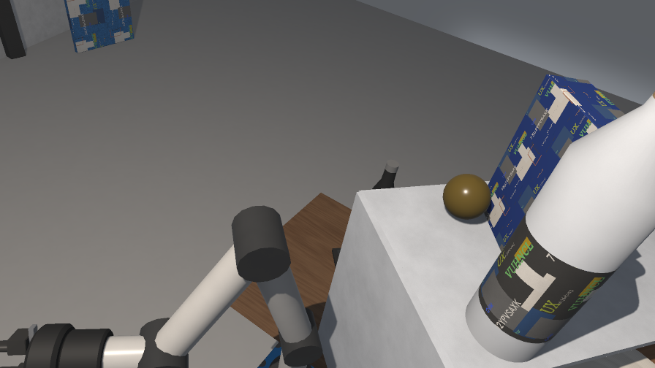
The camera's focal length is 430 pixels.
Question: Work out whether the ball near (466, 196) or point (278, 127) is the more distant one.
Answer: point (278, 127)

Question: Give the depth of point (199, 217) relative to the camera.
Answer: 2.12 m

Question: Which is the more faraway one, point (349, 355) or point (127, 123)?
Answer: point (127, 123)

